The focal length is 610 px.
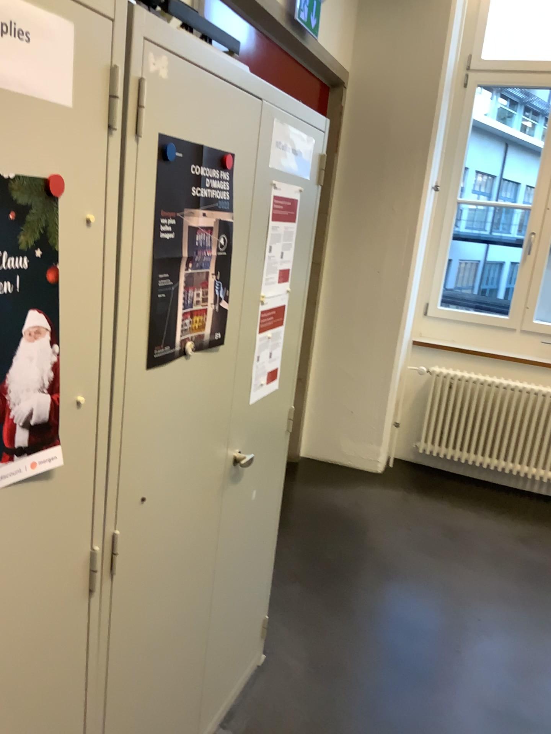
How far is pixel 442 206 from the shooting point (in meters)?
4.05

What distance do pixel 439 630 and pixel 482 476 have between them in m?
1.72

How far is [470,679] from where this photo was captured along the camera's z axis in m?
2.26

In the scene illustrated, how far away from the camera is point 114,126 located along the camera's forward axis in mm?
924

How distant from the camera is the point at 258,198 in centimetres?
150

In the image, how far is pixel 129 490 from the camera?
1.19 m

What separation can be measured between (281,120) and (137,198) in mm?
657

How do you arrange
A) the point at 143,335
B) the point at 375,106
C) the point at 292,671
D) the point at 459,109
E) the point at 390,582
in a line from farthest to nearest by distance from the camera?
the point at 459,109 → the point at 375,106 → the point at 390,582 → the point at 292,671 → the point at 143,335

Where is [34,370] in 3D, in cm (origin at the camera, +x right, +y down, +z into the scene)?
(-34, 2, 86)

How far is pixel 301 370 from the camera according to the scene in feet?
13.1

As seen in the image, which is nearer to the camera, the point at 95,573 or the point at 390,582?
the point at 95,573

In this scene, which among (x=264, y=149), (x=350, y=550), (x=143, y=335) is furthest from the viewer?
(x=350, y=550)

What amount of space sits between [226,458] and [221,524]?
0.77 ft

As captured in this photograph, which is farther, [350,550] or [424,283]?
[424,283]

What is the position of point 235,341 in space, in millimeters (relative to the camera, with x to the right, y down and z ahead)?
(-98, -45, 1531)

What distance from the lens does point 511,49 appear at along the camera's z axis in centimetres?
385

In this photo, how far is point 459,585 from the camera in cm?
287

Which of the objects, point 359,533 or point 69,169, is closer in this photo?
point 69,169

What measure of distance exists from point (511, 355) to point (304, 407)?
4.60 feet

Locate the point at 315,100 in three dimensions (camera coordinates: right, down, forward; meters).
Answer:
(0.23, -1.43, 3.37)

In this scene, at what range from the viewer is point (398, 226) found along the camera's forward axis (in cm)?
374

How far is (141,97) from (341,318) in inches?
121

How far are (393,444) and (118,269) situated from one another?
3559 millimetres
